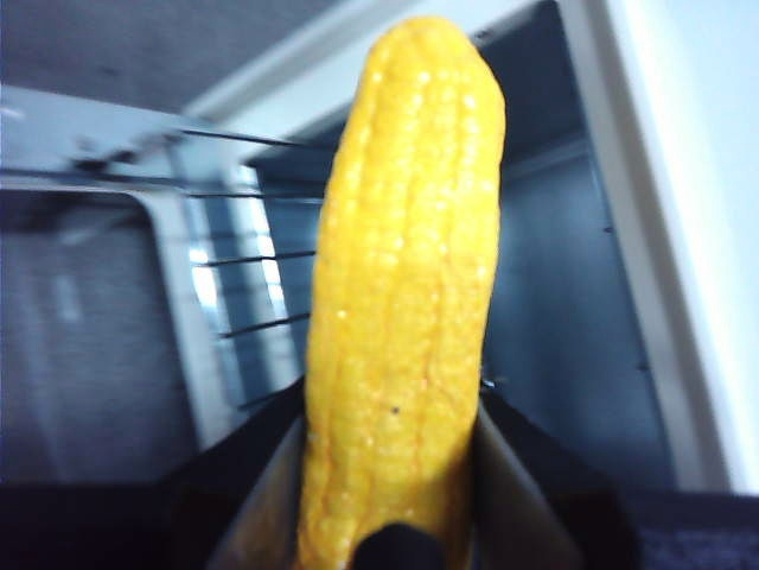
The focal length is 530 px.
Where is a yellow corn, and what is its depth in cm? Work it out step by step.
Pixel: (407, 248)
Edges: (313, 288), (488, 303)
Span in pixels = sqrt((488 - 313)^2 + (303 - 288)^2) = 176 px
Physical span: about 3.3 cm
Depth = focal length * physical span / span in pixels = 530 * 3.3 / 176 = 9.9 cm
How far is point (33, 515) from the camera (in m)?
0.054
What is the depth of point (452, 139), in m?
0.097
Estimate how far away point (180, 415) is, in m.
0.230
